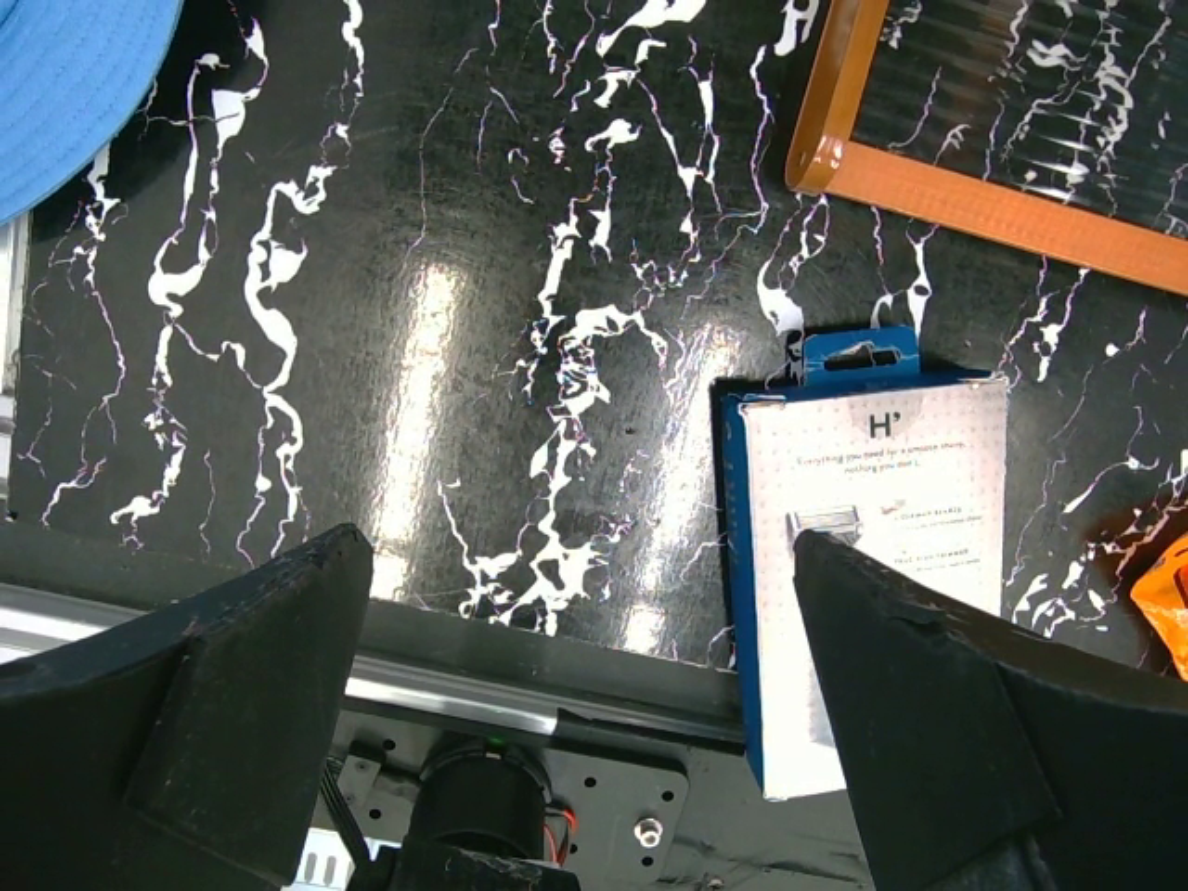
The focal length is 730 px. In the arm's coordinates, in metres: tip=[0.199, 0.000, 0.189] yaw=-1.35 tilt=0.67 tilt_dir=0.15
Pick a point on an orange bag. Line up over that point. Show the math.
Orange bag: pixel (1157, 604)
Spot straight below the gripper: (569, 414)
Error right in the image ~ 0.284 m
Error up in the image ~ -0.088 m
Image right, in the arm's axes = (cos(yaw), sin(yaw)) = (cos(-1.35), sin(-1.35)) = (0.219, -0.976)
Image up, in the arm's axes = (-sin(yaw), cos(yaw)) = (0.976, 0.219)
Move = error right * image right + error up * image up = 0.284 * (0.219, -0.976) + (-0.088) * (0.976, 0.219) = (-0.024, -0.296) m
New position = tip + move = (0.199, 0.000) + (-0.024, -0.296) = (0.175, -0.296) m
Distance to move = sqrt((-0.024)**2 + (-0.296)**2) = 0.297 m
Lined up already (within 0.02 m)? 0.297 >= 0.02, so no
